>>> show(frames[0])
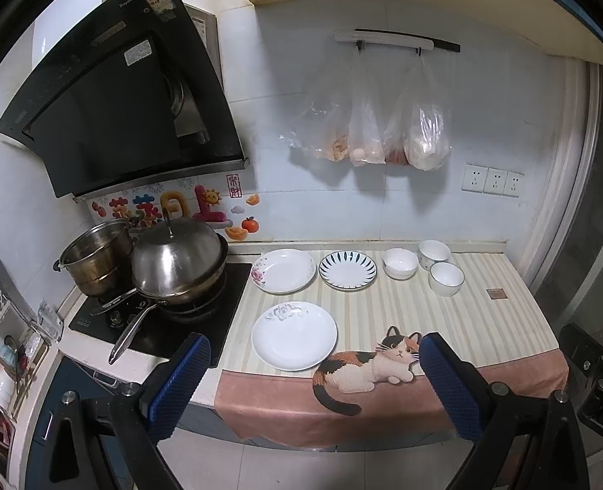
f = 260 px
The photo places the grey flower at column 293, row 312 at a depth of 66.6 cm.
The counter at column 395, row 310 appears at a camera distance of 64.8 cm.
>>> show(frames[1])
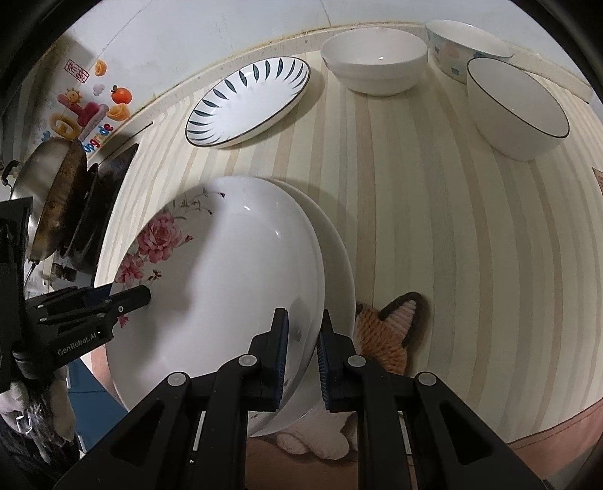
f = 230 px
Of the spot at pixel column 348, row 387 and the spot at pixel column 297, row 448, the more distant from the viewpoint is the spot at pixel column 297, row 448.
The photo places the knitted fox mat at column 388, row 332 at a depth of 14.5 cm.
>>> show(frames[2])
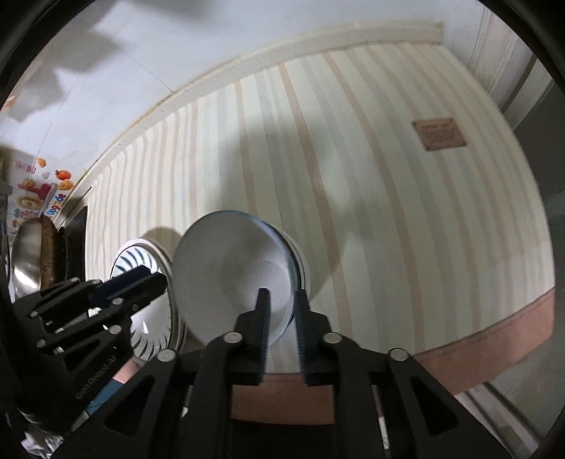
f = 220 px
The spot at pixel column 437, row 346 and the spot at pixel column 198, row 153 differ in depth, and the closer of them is the spot at pixel column 437, row 346.
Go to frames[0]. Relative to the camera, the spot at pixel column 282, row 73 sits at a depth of 56.4 cm.
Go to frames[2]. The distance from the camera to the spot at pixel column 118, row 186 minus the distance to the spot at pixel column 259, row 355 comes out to 31.7 cm.
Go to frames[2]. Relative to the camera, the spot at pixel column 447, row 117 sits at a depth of 19.1 cm.
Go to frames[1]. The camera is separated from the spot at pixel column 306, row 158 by 20.5 cm.
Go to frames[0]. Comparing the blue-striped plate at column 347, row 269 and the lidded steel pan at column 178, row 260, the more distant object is the blue-striped plate.
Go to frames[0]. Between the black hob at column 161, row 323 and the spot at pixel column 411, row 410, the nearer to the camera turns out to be the spot at pixel column 411, row 410.
